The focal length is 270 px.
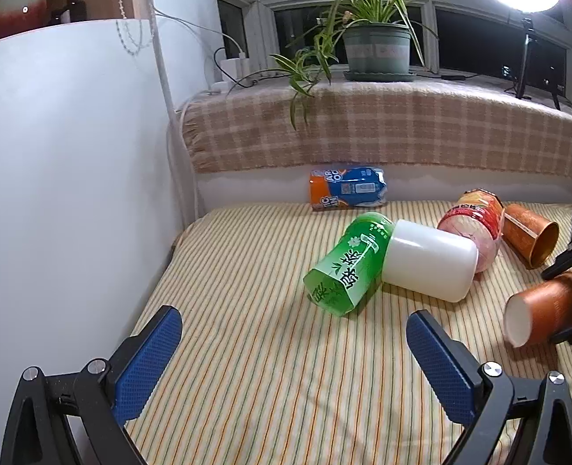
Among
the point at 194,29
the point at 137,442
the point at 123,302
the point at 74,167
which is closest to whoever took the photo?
the point at 137,442

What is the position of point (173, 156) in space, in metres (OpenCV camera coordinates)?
(-0.209, -0.140, 0.459)

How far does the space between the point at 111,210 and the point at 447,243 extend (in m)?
0.416

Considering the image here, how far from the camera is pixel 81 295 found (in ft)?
0.861

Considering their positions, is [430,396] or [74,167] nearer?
[430,396]

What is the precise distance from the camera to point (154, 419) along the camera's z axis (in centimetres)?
18.8

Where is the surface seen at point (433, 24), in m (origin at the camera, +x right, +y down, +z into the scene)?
(0.597, -0.856, 0.737)

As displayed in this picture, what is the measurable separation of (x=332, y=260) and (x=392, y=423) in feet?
0.542

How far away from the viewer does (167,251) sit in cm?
45.2

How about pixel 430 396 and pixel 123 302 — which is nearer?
pixel 430 396

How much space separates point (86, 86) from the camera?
0.242 metres

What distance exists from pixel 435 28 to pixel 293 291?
1173mm

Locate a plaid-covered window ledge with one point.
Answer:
(378, 130)

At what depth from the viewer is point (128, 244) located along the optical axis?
35.7 centimetres

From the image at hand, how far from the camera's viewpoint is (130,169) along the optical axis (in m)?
0.356

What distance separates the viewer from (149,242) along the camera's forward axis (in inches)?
15.99

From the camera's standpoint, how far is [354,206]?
1.449ft

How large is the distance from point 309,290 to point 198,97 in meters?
0.426
